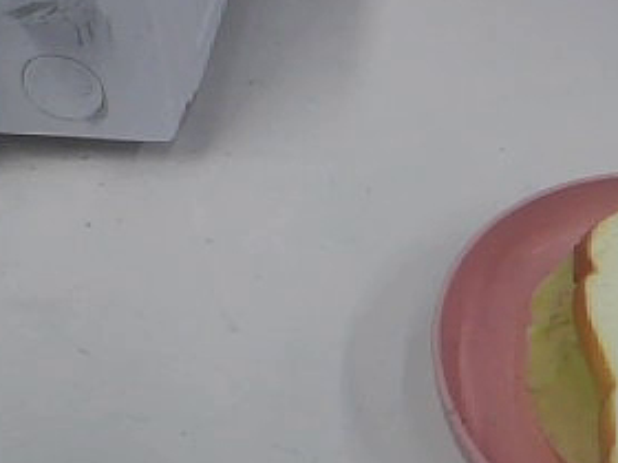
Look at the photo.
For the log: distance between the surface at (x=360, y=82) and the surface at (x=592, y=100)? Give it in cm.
12.3 cm
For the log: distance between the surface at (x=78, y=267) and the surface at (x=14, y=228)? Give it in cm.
4.1 cm
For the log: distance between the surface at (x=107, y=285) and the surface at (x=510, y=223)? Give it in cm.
17.8 cm
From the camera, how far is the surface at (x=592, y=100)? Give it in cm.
57.6 cm
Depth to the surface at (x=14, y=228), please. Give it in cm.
52.7 cm
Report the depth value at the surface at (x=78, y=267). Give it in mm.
506 mm
